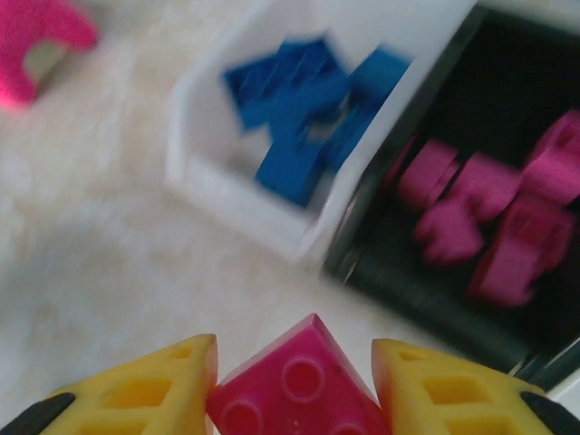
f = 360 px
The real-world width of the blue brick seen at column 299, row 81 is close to 0.035 meters.
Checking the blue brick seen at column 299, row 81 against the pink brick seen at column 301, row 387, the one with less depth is the pink brick.
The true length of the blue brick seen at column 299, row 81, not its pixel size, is 0.058 meters.
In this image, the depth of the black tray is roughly 0.222 meters.
